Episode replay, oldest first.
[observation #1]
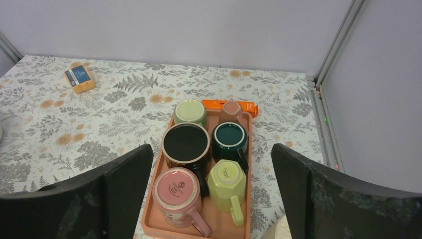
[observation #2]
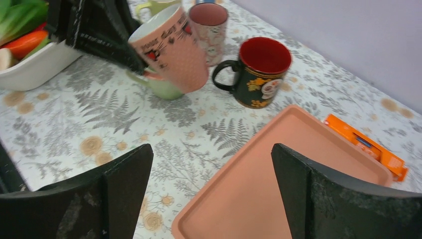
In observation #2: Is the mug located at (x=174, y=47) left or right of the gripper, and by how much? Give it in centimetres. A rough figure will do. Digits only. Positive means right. -4
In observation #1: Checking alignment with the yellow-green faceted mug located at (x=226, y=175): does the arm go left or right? right
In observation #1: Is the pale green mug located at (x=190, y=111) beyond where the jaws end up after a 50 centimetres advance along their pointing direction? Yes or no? no
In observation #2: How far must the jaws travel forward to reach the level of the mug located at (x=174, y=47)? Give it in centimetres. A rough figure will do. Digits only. 12
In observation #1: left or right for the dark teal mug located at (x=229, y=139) right
